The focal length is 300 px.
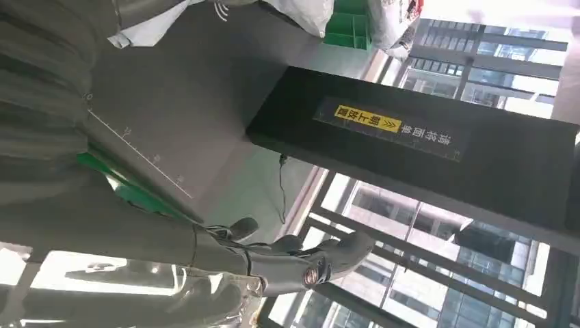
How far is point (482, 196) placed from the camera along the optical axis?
349 mm

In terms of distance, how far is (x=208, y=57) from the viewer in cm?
36.1

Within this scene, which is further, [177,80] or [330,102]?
[330,102]

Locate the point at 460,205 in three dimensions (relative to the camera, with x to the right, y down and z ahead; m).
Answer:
(0.208, 0.048, 0.358)

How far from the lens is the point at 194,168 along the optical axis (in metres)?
0.409

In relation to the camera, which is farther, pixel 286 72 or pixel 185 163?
pixel 286 72

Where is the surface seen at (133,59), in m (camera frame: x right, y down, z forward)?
(-0.147, -0.101, 0.275)

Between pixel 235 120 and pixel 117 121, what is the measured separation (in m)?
0.195

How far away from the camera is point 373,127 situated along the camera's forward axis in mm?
430

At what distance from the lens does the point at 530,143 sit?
36.4cm

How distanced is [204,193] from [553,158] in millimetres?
458

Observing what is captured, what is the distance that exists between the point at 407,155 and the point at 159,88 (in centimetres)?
31.8

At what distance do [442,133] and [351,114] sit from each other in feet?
0.426

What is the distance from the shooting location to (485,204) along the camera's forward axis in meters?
0.344

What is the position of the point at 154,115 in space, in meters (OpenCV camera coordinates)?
(-0.147, -0.055, 0.319)

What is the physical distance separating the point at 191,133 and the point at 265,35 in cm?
19.5

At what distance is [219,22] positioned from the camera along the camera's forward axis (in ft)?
1.178

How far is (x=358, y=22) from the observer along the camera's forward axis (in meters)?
0.598

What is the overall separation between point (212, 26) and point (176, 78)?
81 mm

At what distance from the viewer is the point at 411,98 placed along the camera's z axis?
1.435 ft
